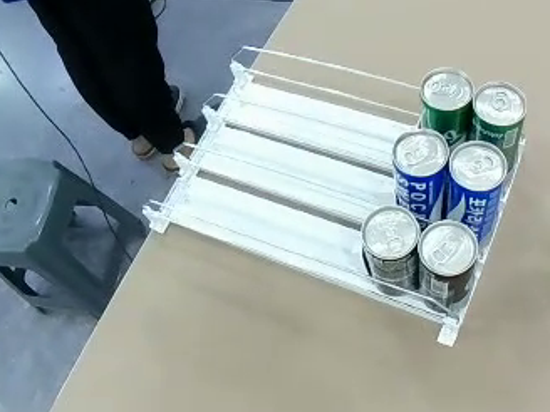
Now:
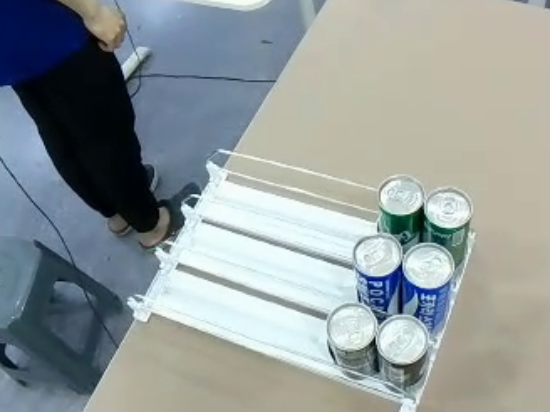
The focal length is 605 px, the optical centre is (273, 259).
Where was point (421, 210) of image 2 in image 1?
[470, 105]
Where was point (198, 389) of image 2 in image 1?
[219, 305]
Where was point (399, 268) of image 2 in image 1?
[445, 168]
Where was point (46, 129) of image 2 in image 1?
[64, 45]
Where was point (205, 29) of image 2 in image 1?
out of view
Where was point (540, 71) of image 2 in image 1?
out of view
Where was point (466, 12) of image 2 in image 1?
out of view
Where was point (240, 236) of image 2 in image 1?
[267, 141]
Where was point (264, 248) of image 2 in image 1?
[293, 153]
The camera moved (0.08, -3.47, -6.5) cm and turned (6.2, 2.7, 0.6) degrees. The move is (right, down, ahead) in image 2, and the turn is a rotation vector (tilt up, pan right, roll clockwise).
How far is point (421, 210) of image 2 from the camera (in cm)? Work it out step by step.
Same point in image 1: (470, 105)
Lens distortion: too large to triangulate
Estimated depth ≈ 62.6 cm
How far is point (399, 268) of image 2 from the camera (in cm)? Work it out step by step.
Same point in image 1: (445, 168)
Lens distortion: too large to triangulate
Estimated depth ≈ 59.6 cm
